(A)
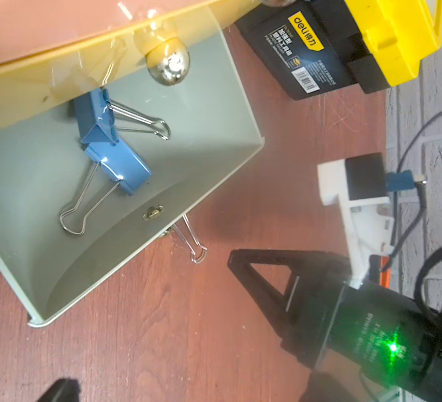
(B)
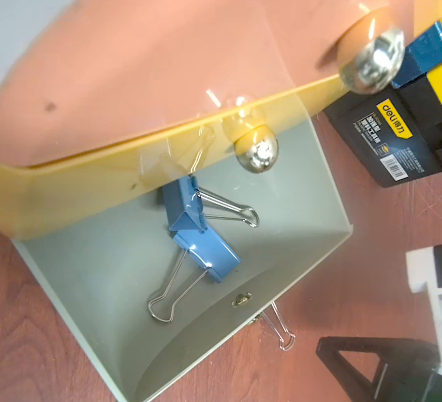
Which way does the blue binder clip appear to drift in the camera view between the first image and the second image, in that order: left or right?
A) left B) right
B
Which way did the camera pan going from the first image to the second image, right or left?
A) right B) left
B
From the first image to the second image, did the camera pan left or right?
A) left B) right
A
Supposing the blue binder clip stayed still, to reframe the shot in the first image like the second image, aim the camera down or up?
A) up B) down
A
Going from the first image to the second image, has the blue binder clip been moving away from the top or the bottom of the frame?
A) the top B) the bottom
A
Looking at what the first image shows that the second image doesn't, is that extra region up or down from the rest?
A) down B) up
A
